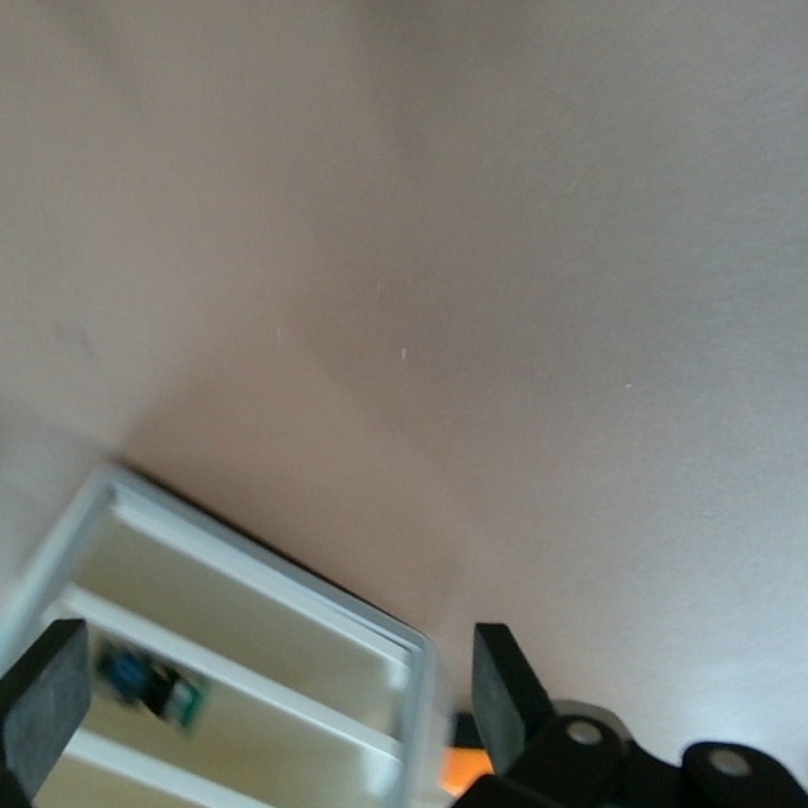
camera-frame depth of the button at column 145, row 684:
42.7 centimetres.
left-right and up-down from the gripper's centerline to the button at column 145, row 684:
10.6 centimetres left / 14.0 centimetres down.
